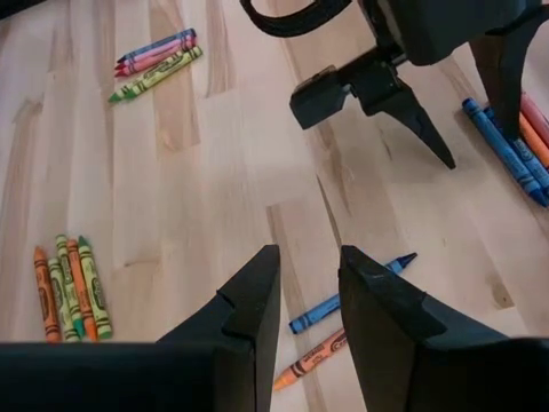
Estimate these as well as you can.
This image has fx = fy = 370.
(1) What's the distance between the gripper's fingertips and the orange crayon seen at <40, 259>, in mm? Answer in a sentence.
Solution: The gap between the jaw tips and the orange crayon seen at <40, 259> is about 292 mm.
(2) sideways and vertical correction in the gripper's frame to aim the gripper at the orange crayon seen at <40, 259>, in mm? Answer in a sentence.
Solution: The sideways and vertical offset from the gripper's axis to the orange crayon seen at <40, 259> is 212 mm left and 97 mm down.
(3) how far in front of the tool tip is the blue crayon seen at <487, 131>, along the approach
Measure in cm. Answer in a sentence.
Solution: The fingertips would draw level with the blue crayon seen at <487, 131> after a forward move of 16.0 cm.
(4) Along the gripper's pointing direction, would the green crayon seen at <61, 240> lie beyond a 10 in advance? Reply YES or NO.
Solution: NO
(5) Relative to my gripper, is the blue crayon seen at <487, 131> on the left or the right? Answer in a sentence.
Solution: To grasp the blue crayon seen at <487, 131>, the jaws have to slide right.
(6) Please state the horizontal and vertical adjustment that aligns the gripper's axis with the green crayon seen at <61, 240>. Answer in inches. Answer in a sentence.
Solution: Aligning the claw with the green crayon seen at <61, 240> in the gripper's frame takes 7.7 in left and 3.3 in down.
